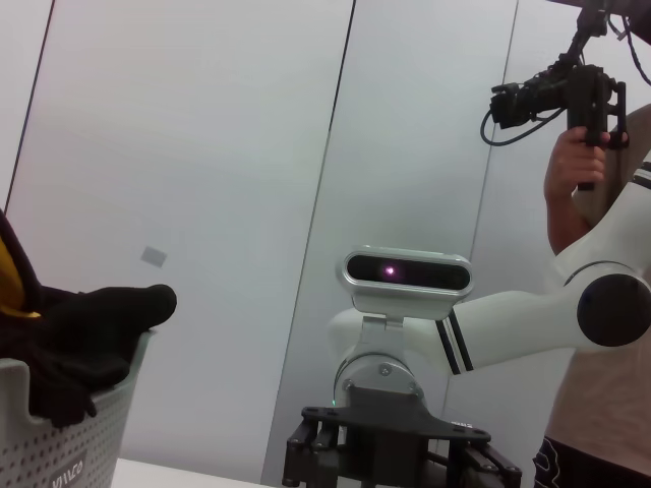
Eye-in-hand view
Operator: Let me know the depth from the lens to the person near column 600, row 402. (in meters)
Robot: 0.924 m
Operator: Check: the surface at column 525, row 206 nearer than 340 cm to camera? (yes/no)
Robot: yes
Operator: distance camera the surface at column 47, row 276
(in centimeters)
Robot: 77.5 cm
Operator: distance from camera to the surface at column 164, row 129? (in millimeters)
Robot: 808 mm
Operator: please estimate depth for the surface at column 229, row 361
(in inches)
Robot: 31.9 in
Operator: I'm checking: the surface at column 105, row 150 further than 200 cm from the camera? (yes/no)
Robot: no
